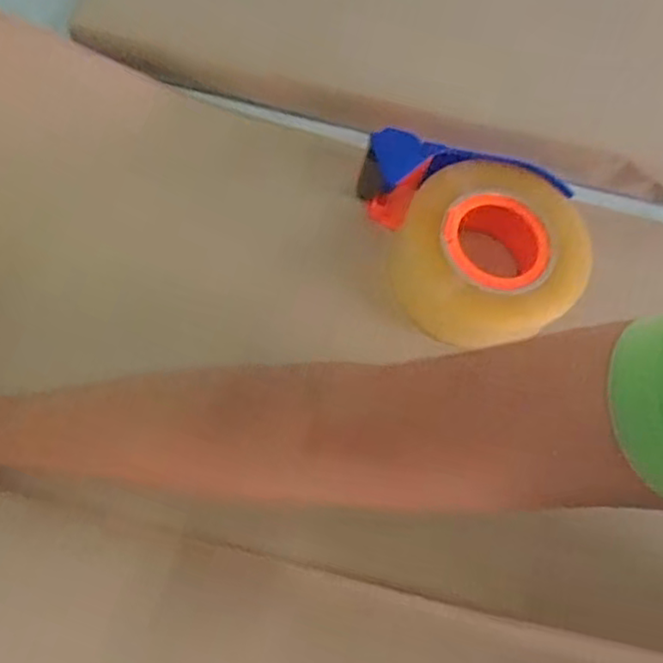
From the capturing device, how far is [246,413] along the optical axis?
33.9cm

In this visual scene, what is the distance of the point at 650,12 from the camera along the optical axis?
0.895 metres

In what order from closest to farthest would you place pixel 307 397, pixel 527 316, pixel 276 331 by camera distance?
pixel 307 397, pixel 527 316, pixel 276 331

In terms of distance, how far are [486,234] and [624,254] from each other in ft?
0.383

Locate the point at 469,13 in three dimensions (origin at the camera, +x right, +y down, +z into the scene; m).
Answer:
(0.176, -0.409, 0.864)

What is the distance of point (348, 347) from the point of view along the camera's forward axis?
510mm

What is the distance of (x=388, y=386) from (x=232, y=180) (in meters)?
0.264

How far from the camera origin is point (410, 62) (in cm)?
94.2

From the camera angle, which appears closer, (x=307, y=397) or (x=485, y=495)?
(x=485, y=495)

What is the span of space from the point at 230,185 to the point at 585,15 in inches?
25.16

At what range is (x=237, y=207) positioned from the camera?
20.28 inches

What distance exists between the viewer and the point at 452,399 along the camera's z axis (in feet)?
1.000

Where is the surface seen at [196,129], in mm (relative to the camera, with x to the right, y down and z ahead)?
(-107, -159, 514)

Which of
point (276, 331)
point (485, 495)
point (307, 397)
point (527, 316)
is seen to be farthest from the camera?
point (276, 331)

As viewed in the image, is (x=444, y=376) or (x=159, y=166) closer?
(x=444, y=376)

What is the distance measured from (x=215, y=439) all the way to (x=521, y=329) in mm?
228

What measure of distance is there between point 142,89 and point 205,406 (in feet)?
0.933

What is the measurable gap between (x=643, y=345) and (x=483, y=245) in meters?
0.302

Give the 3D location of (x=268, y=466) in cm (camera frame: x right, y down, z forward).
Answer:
(-3.3, 6.9, 34.7)

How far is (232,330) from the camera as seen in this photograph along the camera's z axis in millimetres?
512

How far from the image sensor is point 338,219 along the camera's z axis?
0.524 metres

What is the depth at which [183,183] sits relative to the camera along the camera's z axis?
50.4 cm

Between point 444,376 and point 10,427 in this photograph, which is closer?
point 444,376
